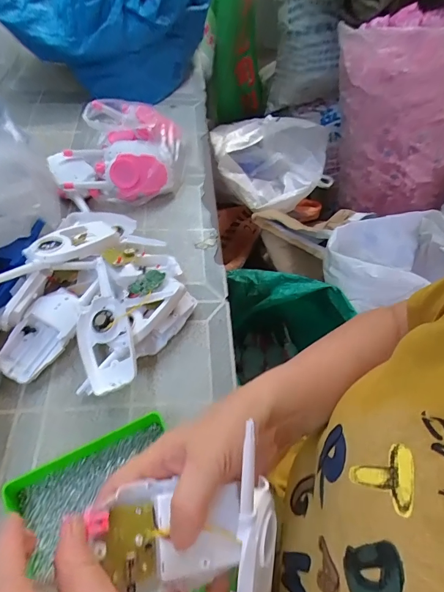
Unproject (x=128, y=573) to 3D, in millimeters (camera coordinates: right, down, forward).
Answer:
(-57, 168, 220)

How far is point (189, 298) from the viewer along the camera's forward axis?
0.47 meters

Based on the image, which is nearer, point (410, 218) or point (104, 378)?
point (104, 378)

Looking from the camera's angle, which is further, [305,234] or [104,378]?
[305,234]

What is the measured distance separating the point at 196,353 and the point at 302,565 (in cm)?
23.4

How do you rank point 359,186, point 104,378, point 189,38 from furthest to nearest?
point 359,186 → point 189,38 → point 104,378

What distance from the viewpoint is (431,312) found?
0.32 m

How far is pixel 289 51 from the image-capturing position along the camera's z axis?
4.226 feet

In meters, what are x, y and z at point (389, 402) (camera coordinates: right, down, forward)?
(0.109, 0.070, 0.237)

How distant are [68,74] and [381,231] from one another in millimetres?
827

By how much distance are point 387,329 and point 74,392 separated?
339mm

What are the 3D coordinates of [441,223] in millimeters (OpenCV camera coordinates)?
(587, -194, 970)

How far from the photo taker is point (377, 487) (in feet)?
0.71

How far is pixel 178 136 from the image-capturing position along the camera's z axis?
0.66 m

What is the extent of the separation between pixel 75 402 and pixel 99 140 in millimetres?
474

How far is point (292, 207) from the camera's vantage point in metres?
1.10

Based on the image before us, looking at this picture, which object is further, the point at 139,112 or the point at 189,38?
the point at 189,38

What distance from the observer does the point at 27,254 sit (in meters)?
0.43

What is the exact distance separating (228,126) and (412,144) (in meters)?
0.56

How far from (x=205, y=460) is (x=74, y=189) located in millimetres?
478

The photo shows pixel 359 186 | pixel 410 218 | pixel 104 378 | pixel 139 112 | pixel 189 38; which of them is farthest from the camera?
pixel 359 186

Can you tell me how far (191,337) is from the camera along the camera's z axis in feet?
1.50

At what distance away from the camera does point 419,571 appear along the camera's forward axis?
18.1 centimetres
